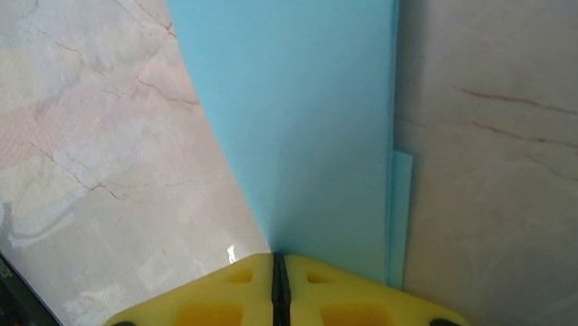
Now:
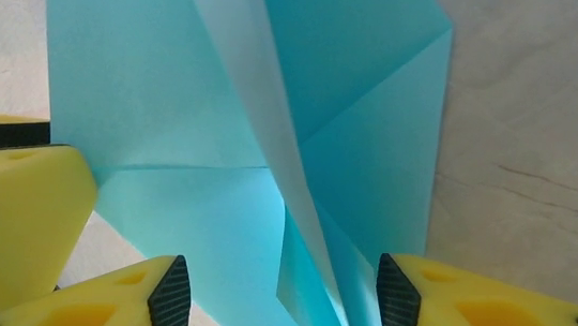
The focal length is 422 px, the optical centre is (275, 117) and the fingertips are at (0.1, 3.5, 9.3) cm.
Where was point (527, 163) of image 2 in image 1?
[503, 82]
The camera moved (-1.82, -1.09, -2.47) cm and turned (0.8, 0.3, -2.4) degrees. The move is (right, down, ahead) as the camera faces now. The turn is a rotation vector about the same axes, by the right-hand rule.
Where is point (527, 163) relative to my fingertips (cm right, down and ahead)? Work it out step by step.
Same point in image 1: (503, 82)
Lens distortion: small
Corrected for the turn = (503, 82) rotated by (-0.8, -0.3, 2.4) degrees = (501, 98)
Parallax in y = 98 - 163 = -65 px
Pixels from centre = 98 - 117 = -19 px
Depth = (focal length · move down - pixels from centre · move ahead) / parallax = (422 · (-1.09) - (-19) · (-2.47)) / (-65) = (-459.98 - 46.93) / (-65) = -506.91 / (-65) = 7.8 cm
Right of the camera = (x - centre x) · depth / focal length = (527 - 275) · 7.8 / 422 = 4.7 cm
Down from the camera = (y - centre y) · depth / focal length = (163 - 117) · 7.8 / 422 = 0.9 cm
From the fingertips = (right, down, depth) - fingertips = (4.7, 0.9, 7.8) - (0.1, 3.5, 9.3) = (4.6, -2.6, -1.5) cm
Would closing now pinch that exact spot? no
